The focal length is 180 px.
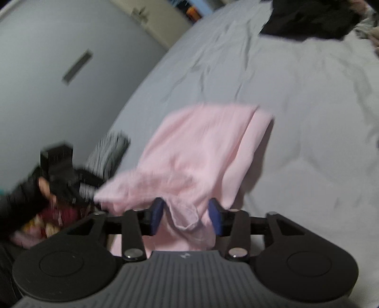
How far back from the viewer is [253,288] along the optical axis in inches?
1.46

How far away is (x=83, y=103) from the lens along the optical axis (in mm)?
1464

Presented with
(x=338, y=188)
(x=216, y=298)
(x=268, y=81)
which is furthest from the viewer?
(x=268, y=81)

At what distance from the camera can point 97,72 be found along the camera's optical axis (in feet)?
4.929

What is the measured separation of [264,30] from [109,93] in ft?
5.396

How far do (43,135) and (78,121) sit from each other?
1.280 feet

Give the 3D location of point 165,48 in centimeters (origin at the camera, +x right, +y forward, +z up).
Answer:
(-29.2, 196.6, 145.1)

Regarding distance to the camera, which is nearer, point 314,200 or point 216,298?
point 216,298

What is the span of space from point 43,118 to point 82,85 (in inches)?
20.27

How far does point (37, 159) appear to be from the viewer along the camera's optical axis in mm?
1211

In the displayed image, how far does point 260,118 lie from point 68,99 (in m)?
1.770

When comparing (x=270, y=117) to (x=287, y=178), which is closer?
(x=287, y=178)

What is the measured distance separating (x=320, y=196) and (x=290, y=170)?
0.173 ft

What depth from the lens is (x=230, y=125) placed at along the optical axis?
23.0 cm

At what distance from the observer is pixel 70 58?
128.0 centimetres

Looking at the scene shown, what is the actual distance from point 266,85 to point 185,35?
1.098m

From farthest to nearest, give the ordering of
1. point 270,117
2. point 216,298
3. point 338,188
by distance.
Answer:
point 270,117, point 338,188, point 216,298

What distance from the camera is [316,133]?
0.620ft

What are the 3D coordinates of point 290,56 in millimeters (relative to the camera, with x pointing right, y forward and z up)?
(220, 285, 220)

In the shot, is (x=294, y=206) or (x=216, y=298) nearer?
(x=216, y=298)

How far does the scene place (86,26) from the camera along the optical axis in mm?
1283

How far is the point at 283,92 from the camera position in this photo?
259mm

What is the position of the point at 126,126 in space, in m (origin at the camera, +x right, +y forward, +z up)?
(-0.269, 0.721, 0.140)
